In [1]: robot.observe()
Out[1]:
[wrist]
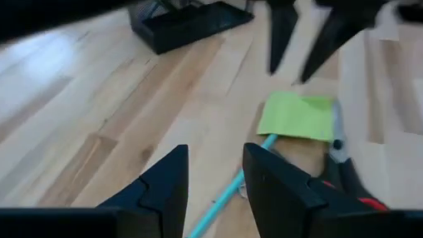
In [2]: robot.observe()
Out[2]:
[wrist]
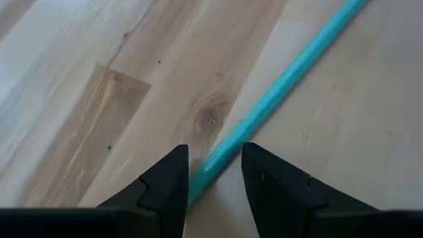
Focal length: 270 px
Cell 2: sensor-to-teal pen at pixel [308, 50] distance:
121 millimetres.
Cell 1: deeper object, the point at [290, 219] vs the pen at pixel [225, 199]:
The pen at pixel [225, 199].
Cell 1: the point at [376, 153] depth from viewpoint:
283 millimetres.
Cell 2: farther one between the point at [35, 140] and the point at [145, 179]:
The point at [35, 140].
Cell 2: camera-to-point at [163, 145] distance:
119 millimetres.
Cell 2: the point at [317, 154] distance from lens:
105 millimetres.
